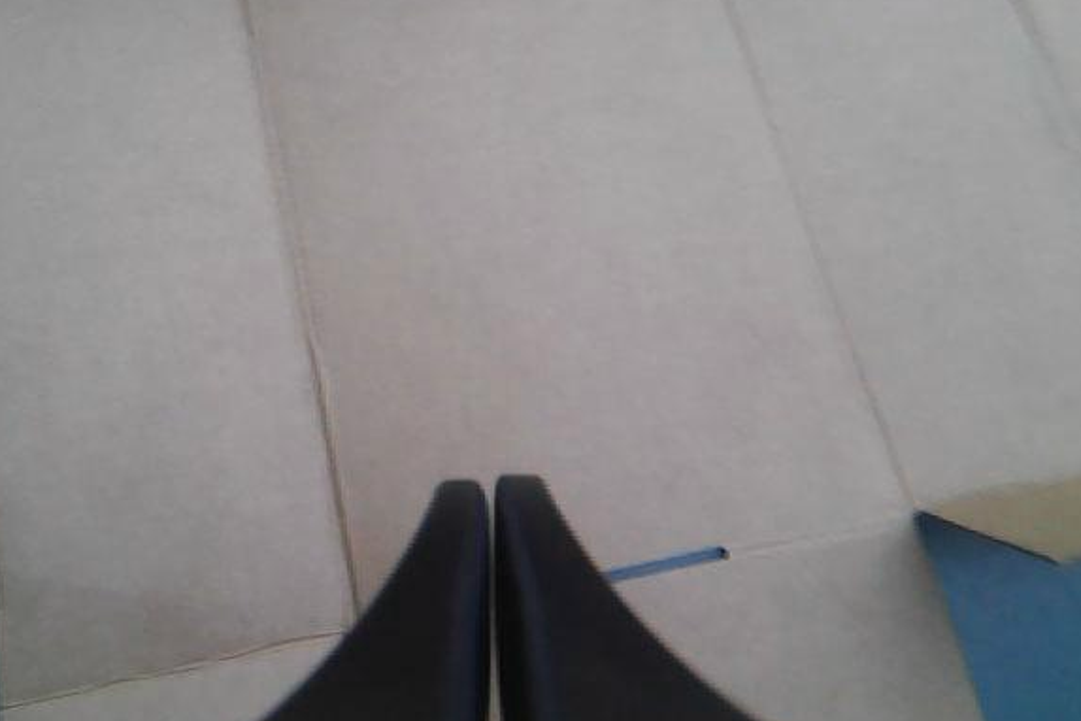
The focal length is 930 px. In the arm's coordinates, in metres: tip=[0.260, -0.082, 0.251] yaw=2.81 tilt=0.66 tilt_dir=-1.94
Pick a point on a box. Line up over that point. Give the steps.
Box: pixel (548, 178)
Going straight down, the gripper lands at: (477, 570)
Error right in the image ≈ 0.027 m
Error up in the image ≈ 0.130 m
Image right, in the arm's axes = (cos(yaw), sin(yaw)) = (cos(2.81), sin(2.81)) = (-0.946, 0.326)
Image up, in the arm's axes = (-sin(yaw), cos(yaw)) = (-0.326, -0.946)
Move = error right · image right + error up · image up = 0.027 · (-0.946, 0.326) + 0.130 · (-0.326, -0.946) = (-0.068, -0.114) m
Goal = tip + move = (0.260, -0.082) + (-0.068, -0.114) = (0.192, -0.196) m
Distance to move = √((-0.068)² + (-0.114)²) = 0.133 m
Lined up to begin with (within 0.02 m)? 0.133 ≥ 0.02, so no
